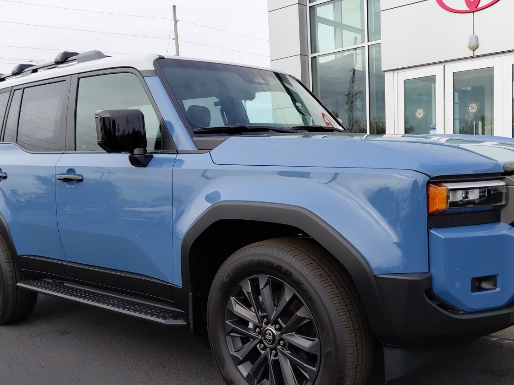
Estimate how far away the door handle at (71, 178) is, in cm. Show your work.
Endpoints: (57, 178), (83, 178)
Actual size ≈ 15.8 cm
Apparent size = 83 − 57 = 26 px
Focal length ≈ 530 px
Depth = focal length × actual size / apparent size = 530 × 15.8 / 26 = 322.1 cm
